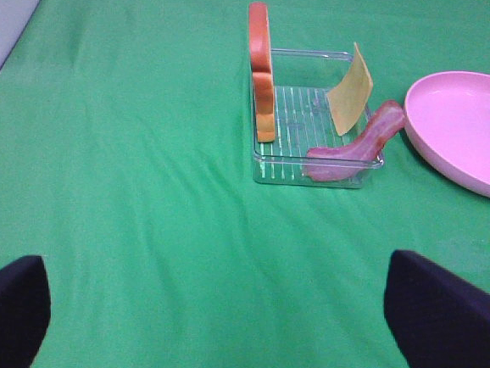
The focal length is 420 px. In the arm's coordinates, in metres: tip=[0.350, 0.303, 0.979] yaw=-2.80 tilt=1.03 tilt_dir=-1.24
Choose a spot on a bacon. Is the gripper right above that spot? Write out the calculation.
Bacon: at (386, 122)
Spot straight below the gripper: below the picture
Gap right in the picture ≈ 0.182 m
Gap up in the picture ≈ 0.257 m
Picture right, in the arm's axes = (cos(yaw), sin(yaw)) = (cos(-2.80), sin(-2.80)) = (-0.942, -0.335)
Picture up, in the arm's axes = (-sin(yaw), cos(yaw)) = (0.335, -0.942)
Move = gap right × picture right + gap up × picture up = 0.182 × (-0.942, -0.335) + 0.257 × (0.335, -0.942) = (-0.085, -0.303) m
New position = tip + move = (0.350, 0.303) + (-0.085, -0.303) = (0.265, 0.000) m
Length of the move = √((-0.085)² + (-0.303)²) = 0.315 m
Lined up (within 0.02 m)? 0.315 ≥ 0.02, so no
